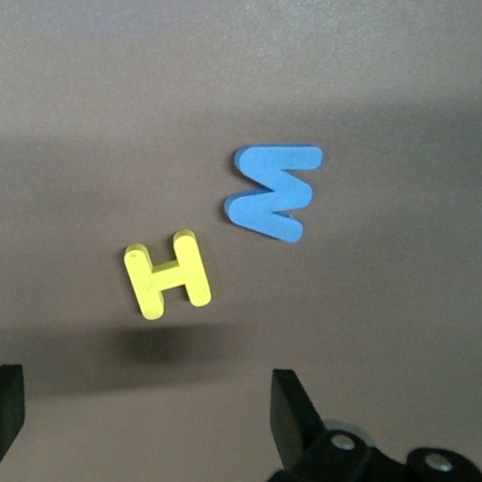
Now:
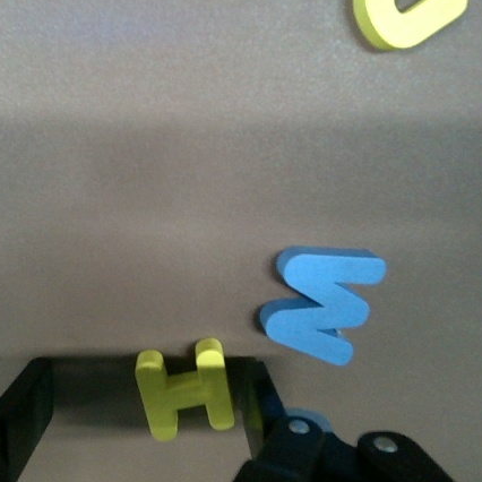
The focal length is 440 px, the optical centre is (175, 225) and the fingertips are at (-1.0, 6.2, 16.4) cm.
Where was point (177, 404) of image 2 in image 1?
[161, 285]
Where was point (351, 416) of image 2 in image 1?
[308, 290]
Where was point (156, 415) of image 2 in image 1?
[144, 296]
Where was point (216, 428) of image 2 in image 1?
[196, 305]
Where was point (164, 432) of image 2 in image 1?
[153, 310]
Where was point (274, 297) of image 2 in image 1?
[235, 190]
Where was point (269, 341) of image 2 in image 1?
[234, 228]
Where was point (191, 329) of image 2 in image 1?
[169, 223]
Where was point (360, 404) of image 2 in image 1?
[314, 279]
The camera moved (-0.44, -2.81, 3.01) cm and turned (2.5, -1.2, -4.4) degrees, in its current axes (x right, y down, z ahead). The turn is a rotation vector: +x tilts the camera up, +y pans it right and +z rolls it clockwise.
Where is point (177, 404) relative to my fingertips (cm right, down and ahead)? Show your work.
In image 1: (161, 285)
Lens distortion: small
Corrected for the turn = (161, 285) rotated by (-2.5, 1.2, 4.4) degrees = (165, 304)
Shift in y = 304 - 404 = -100 px
Pixels from centre = 304 - 225 = 79 px
Depth = (focal length * move down - pixels from centre * move ahead) / shift = (440 * (-2.81) - 79 * 3.01) / (-100) = (-1236.4 - 237.79) / (-100) = -1474.19 / (-100) = 14.7 cm
Right of the camera = (x - centre x) * depth / focal length = (177 - 175) * 14.7 / 440 = 0.1 cm
Down from the camera = (y - centre y) * depth / focal length = (404 - 225) * 14.7 / 440 = 6.0 cm
From the fingertips = (right, down, depth) - fingertips = (0.1, 6.0, 14.7) - (-1.0, 6.2, 16.4) = (1.1, -0.2, -1.7) cm
Would the fingertips close on that exact spot? yes
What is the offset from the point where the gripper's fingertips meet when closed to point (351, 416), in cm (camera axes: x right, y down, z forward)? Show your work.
In image 1: (308, 290)
Lens distortion: small
Corrected for the turn = (308, 290) rotated by (-2.5, 1.2, 4.4) degrees = (313, 321)
Shift in y = 321 - 416 = -95 px
Pixels from centre = 321 - 225 = 96 px
Depth = (focal length * move down - pixels from centre * move ahead) / shift = (440 * (-2.81) - 96 * 3.01) / (-95) = (-1236.4 - 288.96) / (-95) = -1525.36 / (-95) = 16.1 cm
Right of the camera = (x - centre x) * depth / focal length = (351 - 175) * 16.1 / 440 = 6.4 cm
Down from the camera = (y - centre y) * depth / focal length = (416 - 225) * 16.1 / 440 = 7.0 cm
From the fingertips = (right, down, depth) - fingertips = (6.4, 7.0, 16.1) - (-1.0, 6.2, 16.4) = (7.4, 0.8, -0.3) cm
Would the fingertips close on that exact spot? no
